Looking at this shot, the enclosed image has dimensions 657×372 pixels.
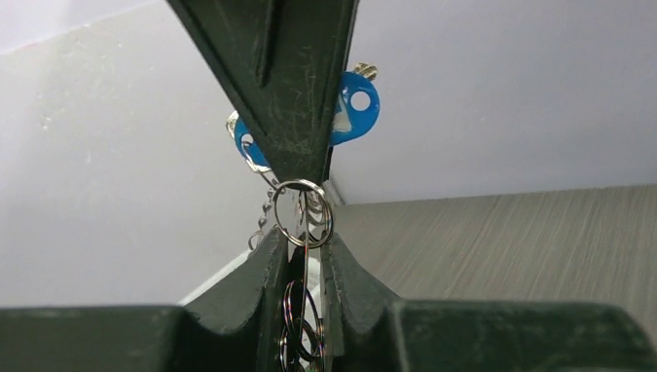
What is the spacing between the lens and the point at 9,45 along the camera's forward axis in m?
0.617

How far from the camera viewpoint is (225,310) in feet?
0.247

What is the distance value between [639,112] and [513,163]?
0.620ft

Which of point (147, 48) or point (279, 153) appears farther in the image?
point (147, 48)

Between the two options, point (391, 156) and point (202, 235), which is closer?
point (202, 235)

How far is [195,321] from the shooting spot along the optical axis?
1.61 inches

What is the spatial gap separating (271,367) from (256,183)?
84.4 cm

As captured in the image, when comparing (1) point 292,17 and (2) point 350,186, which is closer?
(1) point 292,17

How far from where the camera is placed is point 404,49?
0.728 meters

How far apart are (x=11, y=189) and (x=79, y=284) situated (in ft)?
0.596

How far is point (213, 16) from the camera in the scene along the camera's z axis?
0.125 m

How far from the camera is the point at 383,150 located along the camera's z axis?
2.884 ft

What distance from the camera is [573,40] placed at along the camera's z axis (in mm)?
573

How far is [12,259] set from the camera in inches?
23.95

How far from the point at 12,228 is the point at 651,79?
914mm

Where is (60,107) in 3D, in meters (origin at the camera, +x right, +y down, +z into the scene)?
(-0.436, -0.128, 0.663)

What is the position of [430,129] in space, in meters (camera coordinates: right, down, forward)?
(0.188, -0.105, 0.785)

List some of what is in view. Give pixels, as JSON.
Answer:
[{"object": "split ring", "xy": [302, 211]}]
